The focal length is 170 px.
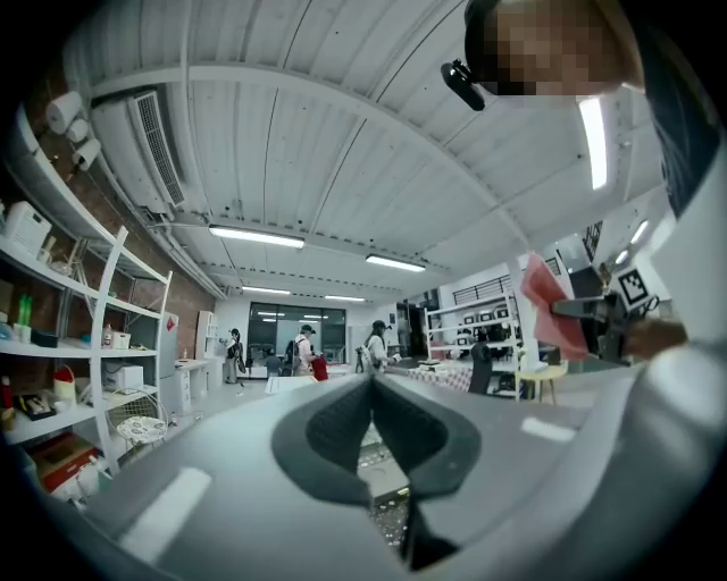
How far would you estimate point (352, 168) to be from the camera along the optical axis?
1517 millimetres

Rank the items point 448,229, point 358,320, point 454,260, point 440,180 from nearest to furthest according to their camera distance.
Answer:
point 440,180, point 448,229, point 454,260, point 358,320

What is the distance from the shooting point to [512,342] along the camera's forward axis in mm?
2198

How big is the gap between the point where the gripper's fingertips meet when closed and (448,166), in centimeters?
180.6

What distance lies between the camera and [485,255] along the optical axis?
3.309 meters

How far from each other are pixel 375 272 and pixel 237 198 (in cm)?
313.5

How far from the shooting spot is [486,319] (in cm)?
280.9

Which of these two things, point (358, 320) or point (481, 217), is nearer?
point (481, 217)

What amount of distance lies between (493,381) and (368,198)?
3970 mm

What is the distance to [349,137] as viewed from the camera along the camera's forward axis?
3.902 ft

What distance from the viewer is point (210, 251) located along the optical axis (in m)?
2.618

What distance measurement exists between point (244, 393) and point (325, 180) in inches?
182.52

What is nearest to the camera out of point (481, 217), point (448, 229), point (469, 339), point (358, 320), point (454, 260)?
point (481, 217)

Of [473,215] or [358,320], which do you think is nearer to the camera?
[473,215]

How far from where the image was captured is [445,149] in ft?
4.053

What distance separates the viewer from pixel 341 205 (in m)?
2.023

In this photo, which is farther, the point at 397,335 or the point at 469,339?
the point at 397,335

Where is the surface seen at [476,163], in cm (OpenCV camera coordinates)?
(114.9, -131.3, 136.8)

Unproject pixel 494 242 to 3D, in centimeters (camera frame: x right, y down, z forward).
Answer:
(251.2, -91.7, 283.8)

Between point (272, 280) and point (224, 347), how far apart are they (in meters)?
2.719

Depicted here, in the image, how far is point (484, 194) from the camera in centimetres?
153.7

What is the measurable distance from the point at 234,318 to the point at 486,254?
709.4 cm

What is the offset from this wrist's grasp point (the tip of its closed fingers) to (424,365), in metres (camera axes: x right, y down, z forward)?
(0.868, 1.131, 2.295)

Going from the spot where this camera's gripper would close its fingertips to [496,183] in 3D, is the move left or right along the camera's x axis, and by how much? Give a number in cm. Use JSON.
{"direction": "right", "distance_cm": 155.4}

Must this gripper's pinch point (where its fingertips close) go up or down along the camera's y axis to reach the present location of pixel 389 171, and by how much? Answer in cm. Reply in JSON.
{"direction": "up", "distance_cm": 127.6}

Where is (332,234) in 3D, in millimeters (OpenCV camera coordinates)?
(-545, -860, 2589)

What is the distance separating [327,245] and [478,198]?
7.416 ft
